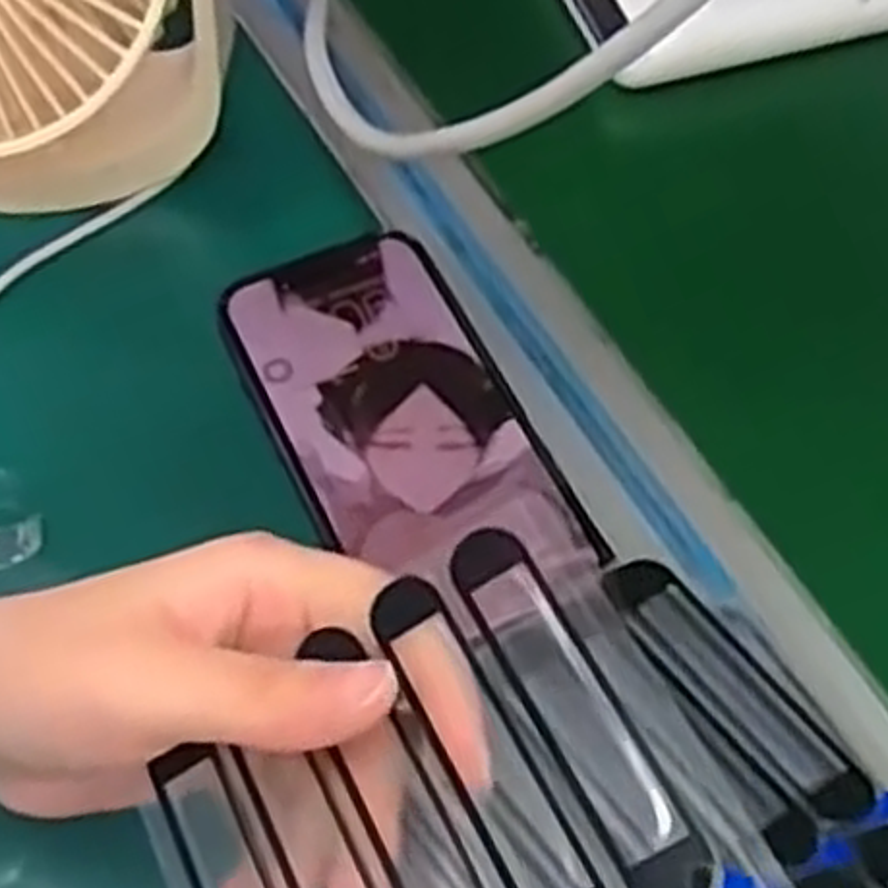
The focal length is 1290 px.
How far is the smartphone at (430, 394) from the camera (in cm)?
40.6
